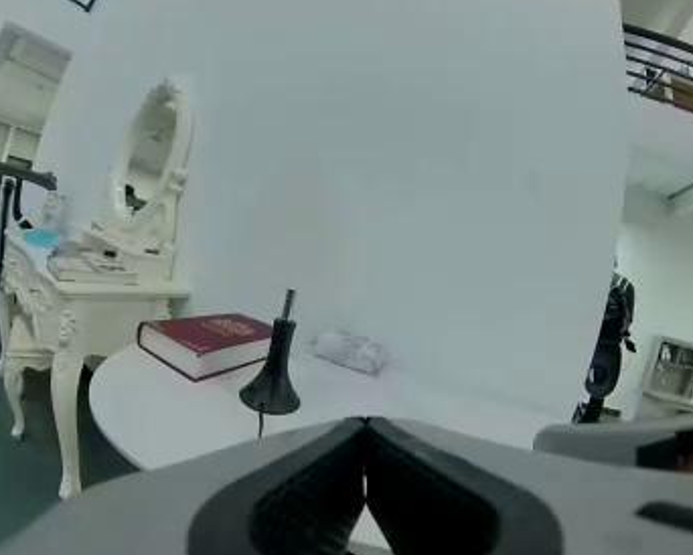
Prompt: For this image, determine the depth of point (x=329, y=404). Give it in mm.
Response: roughly 506 millimetres

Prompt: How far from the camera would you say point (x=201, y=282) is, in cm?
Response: roughly 103.8 centimetres

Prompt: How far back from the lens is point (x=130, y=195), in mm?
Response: roughly 1292 millimetres

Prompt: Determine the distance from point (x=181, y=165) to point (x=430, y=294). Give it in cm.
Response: roughly 106.7 centimetres

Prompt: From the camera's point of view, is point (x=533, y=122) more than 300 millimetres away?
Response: yep

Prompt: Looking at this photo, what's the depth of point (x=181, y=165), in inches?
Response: roughly 43.7 inches

